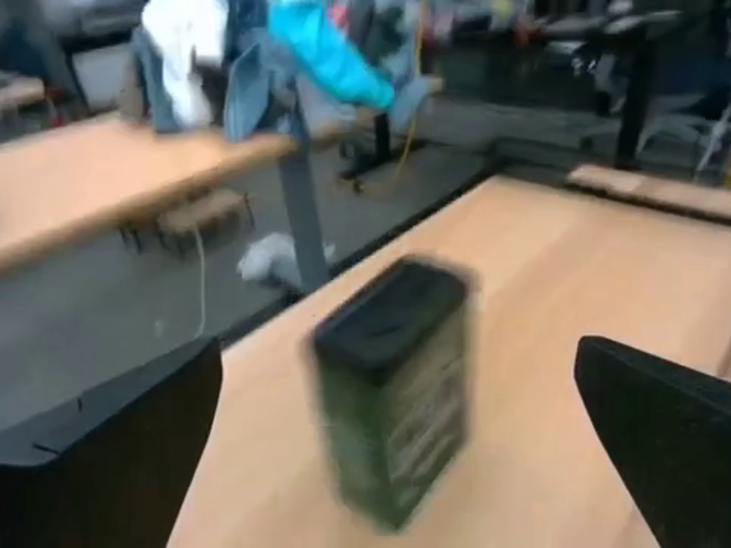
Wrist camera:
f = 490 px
Q: Tell me the distance from the camera to the spot at (320, 465).
[A] 116mm
[B] 219mm
A: B
Q: Compute the depth of the tin at pixel (393, 388) in camera coordinates.
[A] 150mm
[B] 464mm
[C] 264mm
A: A
Q: I'd like to know the distance between the spot at (488, 229) and the tin at pixel (393, 388).
[A] 684mm
[B] 404mm
[C] 238mm
A: C
